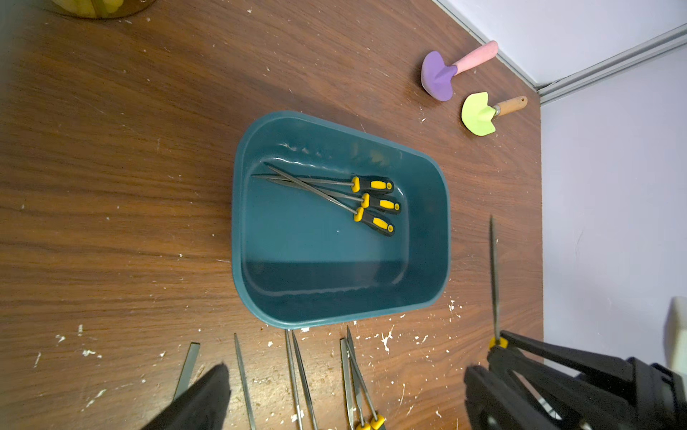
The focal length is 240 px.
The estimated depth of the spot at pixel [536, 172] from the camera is 61.5 cm.
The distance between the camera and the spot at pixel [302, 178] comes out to 27.0 cm.
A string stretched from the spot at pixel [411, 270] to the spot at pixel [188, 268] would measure 26.8 cm.
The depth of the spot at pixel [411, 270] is 34.3 cm.
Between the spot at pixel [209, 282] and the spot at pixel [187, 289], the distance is 1.8 cm.
